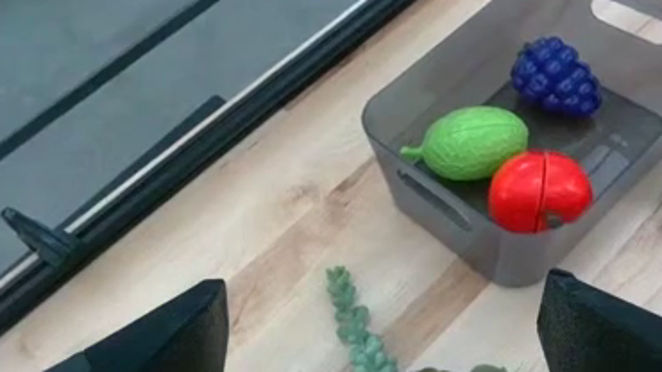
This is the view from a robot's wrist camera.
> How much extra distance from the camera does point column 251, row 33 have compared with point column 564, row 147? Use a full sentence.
From the viewpoint, point column 251, row 33 is farther than point column 564, row 147 by approximately 151.4 cm.
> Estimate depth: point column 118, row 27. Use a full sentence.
Relative to the camera, point column 118, row 27 sits at a depth of 209.9 cm.
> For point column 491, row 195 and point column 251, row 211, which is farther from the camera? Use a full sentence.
Between point column 491, row 195 and point column 251, row 211, the object deeper in the scene is point column 251, row 211.
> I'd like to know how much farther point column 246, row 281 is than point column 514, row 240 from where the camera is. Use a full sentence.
Behind point column 514, row 240, at a greater camera distance, sits point column 246, row 281, by 9.8 cm.
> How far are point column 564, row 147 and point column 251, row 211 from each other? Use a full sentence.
In the real scene, point column 564, row 147 and point column 251, row 211 are separated by 22.9 cm, point to point.
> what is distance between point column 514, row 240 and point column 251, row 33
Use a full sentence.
The vector from point column 514, row 240 to point column 251, row 33 has a length of 174.4 cm.
